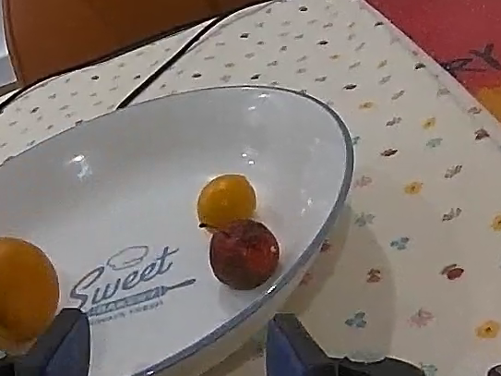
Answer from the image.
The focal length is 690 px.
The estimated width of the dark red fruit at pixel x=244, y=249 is 0.024 m.
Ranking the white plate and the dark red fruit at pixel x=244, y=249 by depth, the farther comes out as the white plate.
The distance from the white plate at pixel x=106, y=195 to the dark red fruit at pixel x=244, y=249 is 0.116 m.
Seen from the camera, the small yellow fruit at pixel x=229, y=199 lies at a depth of 0.271 m.
